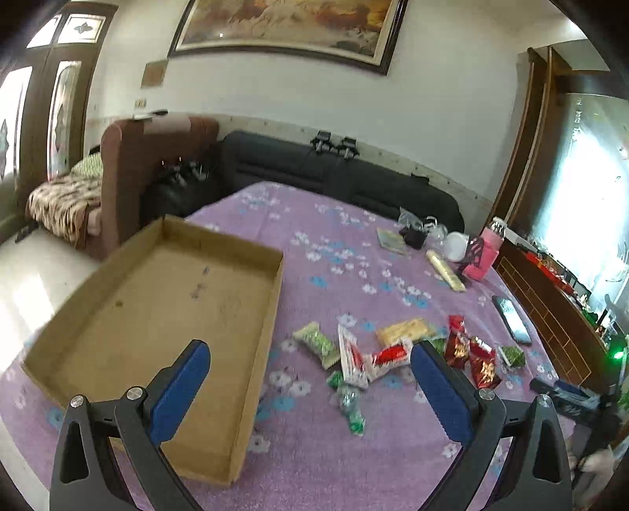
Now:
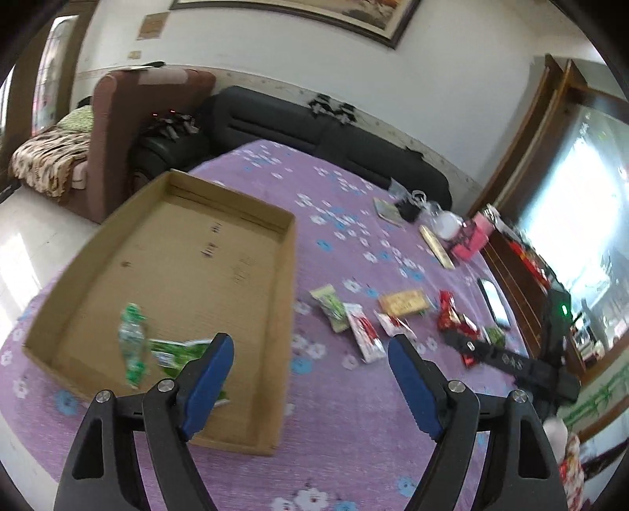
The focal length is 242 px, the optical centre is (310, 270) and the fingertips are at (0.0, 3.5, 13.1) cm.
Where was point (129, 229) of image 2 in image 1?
[124, 272]
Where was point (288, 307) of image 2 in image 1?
[268, 342]
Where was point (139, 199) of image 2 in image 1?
[134, 244]
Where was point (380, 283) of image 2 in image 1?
[379, 315]
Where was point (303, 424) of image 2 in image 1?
[279, 462]
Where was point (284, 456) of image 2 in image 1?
[256, 493]
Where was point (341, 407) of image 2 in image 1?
[324, 445]
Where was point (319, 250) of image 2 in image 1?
[312, 286]
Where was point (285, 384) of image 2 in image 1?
[255, 412]
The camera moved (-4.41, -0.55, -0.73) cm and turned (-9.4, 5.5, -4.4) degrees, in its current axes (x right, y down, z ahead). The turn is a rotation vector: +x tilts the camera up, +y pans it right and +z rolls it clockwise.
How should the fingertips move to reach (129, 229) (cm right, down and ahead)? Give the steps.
Same point in image 1: (124, 272)
Lens distortion: too large to triangulate
Depth by eye: about 22.0 cm
Right of the camera: about -21.1 cm
Down from the camera: about -4.8 cm
From the fingertips = (right, down, depth) - fingertips = (-21.1, -4.8, 22.0) - (0.0, 3.5, 13.1) = (-21.1, -8.3, 8.9) cm
Between the fingers? no
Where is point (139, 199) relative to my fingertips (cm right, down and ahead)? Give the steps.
Same point in image 1: (134, 244)
Lens distortion: too large to triangulate
Depth by eye: about 22.8 cm
Right of the camera: about -20.6 cm
Down from the camera: about -8.6 cm
From the fingertips = (right, down, depth) - fingertips = (-20.6, -8.6, 22.8) - (0.0, 3.5, 13.1) = (-20.6, -12.1, 9.7) cm
Between the fingers? no
